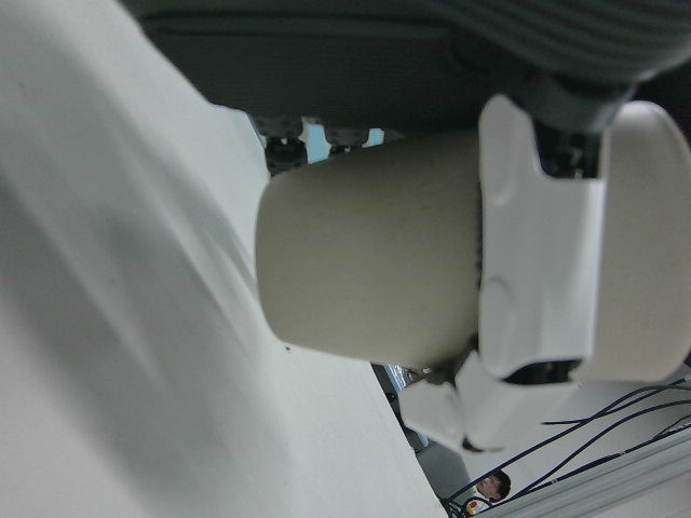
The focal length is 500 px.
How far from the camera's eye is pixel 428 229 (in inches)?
3.95

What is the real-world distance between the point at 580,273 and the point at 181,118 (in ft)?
0.798

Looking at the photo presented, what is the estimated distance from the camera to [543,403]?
8.7 cm

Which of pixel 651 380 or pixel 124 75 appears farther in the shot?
pixel 124 75

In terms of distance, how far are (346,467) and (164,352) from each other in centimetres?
18.3

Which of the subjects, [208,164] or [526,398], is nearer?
[526,398]

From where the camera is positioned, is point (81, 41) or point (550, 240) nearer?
point (550, 240)

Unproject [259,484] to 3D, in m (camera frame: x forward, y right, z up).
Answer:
(0.168, -0.030, -0.077)

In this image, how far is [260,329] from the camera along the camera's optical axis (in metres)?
0.246

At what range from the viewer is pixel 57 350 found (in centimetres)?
10.2

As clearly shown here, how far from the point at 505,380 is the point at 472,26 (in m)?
0.057

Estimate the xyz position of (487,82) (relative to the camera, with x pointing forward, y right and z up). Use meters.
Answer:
(0.084, 0.023, 0.029)

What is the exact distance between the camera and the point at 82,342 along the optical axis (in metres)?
0.111

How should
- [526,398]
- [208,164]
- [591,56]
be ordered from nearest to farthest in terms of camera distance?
[591,56]
[526,398]
[208,164]

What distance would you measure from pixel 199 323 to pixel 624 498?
81.4 cm

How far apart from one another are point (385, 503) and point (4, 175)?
339mm

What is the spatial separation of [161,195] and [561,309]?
161mm

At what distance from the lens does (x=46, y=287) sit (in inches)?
4.21

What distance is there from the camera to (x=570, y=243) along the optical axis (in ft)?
0.245

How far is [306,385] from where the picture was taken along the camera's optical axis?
0.284 metres

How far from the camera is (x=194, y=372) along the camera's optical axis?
0.516 feet

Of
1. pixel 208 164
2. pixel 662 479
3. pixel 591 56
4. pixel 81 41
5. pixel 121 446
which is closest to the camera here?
pixel 591 56

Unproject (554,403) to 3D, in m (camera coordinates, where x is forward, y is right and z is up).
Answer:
(0.087, 0.036, -0.026)
